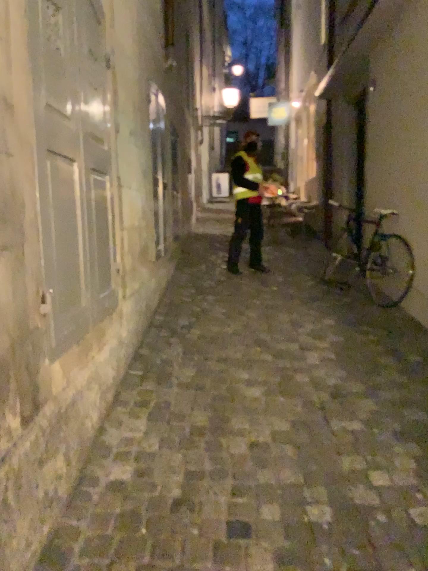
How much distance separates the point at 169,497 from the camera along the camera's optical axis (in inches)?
72.1

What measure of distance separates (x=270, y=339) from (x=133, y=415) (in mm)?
1466

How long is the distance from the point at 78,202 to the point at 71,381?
2.56 feet

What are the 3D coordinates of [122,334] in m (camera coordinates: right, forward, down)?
(-0.57, 2.95, 0.35)

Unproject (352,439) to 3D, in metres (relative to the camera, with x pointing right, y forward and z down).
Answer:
(0.67, 2.25, 0.77)

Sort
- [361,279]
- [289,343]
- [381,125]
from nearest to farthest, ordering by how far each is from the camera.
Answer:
[289,343]
[381,125]
[361,279]

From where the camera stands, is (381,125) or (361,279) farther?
(361,279)

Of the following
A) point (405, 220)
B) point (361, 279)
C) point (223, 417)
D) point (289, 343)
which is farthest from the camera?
point (361, 279)

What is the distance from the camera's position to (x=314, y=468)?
6.68 feet

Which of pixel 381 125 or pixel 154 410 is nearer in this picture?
pixel 154 410

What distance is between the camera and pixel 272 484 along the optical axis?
1.93 metres

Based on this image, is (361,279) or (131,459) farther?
(361,279)

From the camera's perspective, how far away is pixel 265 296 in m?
4.72

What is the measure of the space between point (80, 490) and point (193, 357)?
4.84 ft

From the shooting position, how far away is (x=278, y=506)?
1808 mm

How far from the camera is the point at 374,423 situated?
2.37m

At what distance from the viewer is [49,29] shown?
68.1 inches

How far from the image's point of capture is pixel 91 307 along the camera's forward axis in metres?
2.35

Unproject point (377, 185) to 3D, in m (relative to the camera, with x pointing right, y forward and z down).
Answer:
(1.61, 4.61, -0.92)

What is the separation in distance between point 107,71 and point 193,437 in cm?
201

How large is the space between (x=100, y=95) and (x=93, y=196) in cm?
56

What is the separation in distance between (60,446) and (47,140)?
1.12 metres

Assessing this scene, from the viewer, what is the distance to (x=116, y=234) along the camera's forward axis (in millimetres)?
2930
